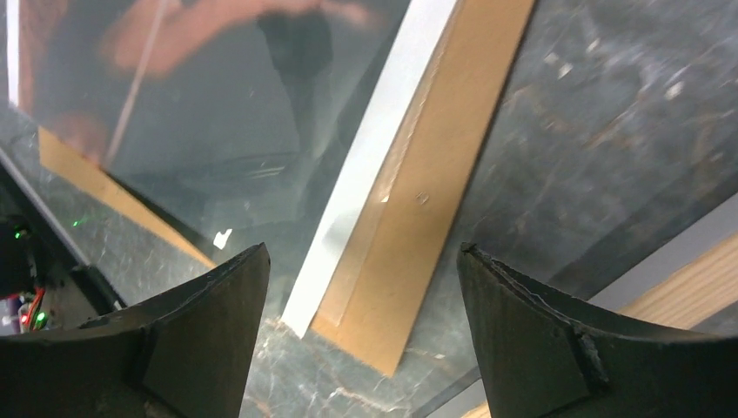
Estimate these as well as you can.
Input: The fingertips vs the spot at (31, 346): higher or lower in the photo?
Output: Higher.
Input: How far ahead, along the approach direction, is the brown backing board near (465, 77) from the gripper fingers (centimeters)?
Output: ~4.3 centimeters.
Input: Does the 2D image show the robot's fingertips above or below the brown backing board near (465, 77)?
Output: Below.
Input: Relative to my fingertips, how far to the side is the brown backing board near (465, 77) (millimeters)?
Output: Right: 37 millimeters.
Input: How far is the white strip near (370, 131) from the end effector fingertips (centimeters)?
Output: ~5.1 centimeters.
